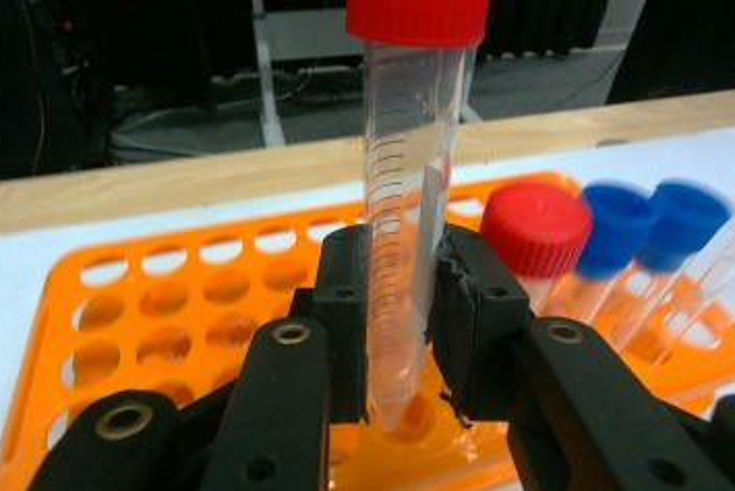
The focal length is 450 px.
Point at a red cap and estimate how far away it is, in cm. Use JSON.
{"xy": [408, 23], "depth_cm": 5.8}
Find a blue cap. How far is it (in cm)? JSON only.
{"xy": [624, 212], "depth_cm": 9.7}
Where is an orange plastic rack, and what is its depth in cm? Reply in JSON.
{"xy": [158, 303], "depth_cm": 17.0}
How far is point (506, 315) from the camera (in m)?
0.07
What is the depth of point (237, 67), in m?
1.93
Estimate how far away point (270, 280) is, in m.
0.18
